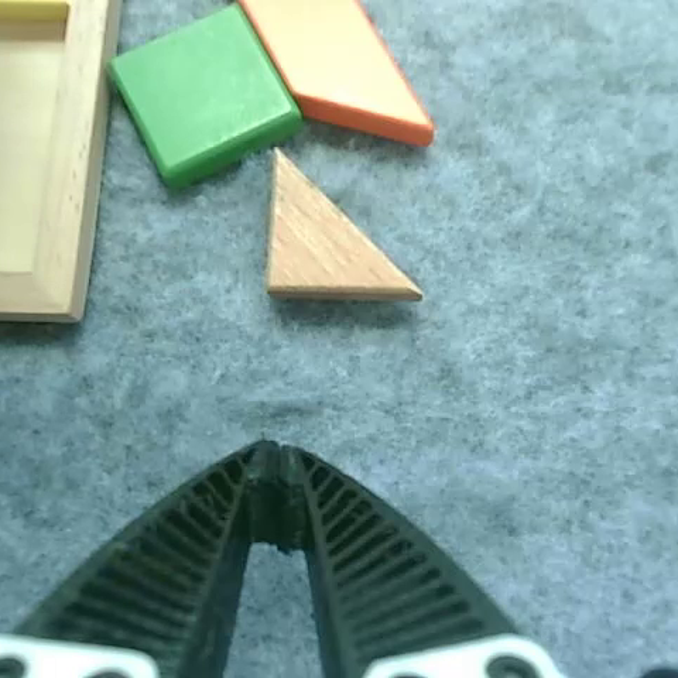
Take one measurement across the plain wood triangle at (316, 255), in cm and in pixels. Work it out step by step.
Real span ≈ 2.4 cm
Endpoints: (277, 295), (351, 221)
Span in pixels = √((351 − 277)² + (295 − 221)²) = 105 px
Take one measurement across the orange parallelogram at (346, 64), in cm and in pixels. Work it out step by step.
Real span ≈ 2.6 cm
Endpoints: (294, 96), (383, 42)
Span in pixels = √((383 − 294)² + (96 − 42)²) = 104 px
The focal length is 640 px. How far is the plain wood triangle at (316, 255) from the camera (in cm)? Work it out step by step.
Depth = focal length × real span ÷ span in pixels = 640 × 2.4 ÷ 105 = 14.6 cm
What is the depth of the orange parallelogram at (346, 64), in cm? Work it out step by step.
Depth = focal length × real span ÷ span in pixels = 640 × 2.6 ÷ 104 = 16.0 cm
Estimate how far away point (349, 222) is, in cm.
14.6
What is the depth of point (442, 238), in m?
0.154
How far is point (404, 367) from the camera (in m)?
0.148
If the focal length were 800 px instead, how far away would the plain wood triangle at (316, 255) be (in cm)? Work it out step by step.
Depth = focal length × real span ÷ span in pixels = 800 × 2.4 ÷ 105 = 18.3 cm
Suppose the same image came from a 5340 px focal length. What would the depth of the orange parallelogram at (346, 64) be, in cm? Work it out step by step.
Depth = focal length × real span ÷ span in pixels = 5340 × 2.6 ÷ 104 = 133.5 cm
